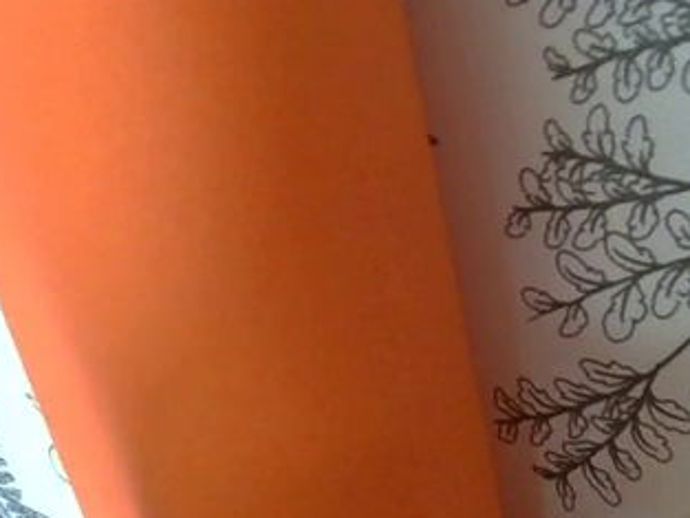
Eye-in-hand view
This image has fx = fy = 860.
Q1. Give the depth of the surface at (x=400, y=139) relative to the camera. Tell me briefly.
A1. I'd say 2.9 inches.

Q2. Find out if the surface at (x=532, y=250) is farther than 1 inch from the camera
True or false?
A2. True

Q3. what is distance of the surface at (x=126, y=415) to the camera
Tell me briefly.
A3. The surface at (x=126, y=415) sits about 3.3 inches away.

